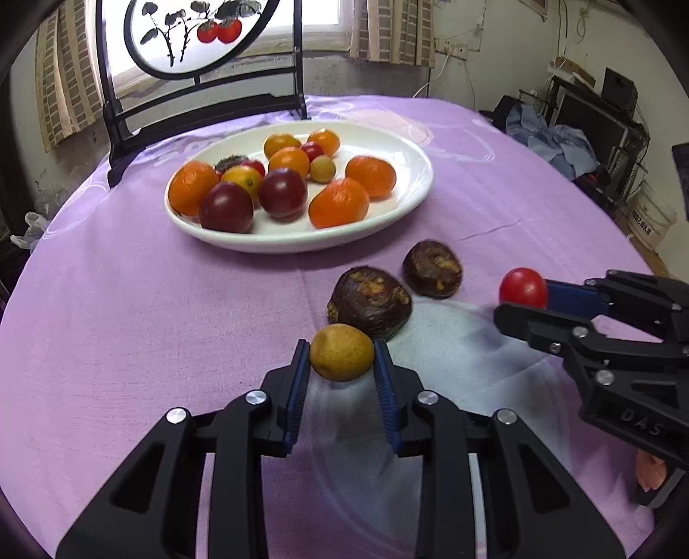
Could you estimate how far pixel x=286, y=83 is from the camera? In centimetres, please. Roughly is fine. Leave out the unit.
79
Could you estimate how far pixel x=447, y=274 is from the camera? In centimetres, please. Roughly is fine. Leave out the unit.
16
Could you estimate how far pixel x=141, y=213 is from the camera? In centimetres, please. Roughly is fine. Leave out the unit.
22
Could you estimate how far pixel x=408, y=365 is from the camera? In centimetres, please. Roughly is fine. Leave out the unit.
14
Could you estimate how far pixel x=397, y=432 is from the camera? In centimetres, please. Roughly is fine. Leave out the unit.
7
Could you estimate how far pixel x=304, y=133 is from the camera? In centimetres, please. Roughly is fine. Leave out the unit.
30
